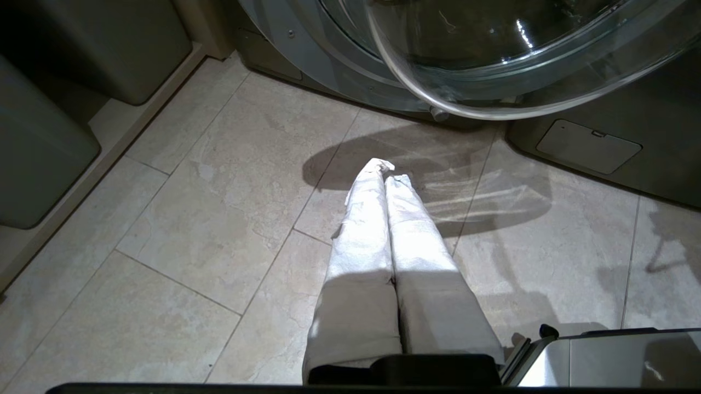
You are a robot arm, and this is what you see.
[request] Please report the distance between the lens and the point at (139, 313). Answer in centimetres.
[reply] Approximately 72.4 centimetres.
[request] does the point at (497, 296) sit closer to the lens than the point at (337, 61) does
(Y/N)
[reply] N.
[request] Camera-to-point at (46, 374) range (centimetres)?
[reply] Approximately 68.3 centimetres.
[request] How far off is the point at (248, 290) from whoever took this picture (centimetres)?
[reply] Approximately 73.3 centimetres.
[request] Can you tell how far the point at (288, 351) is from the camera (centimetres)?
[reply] Approximately 67.9 centimetres.
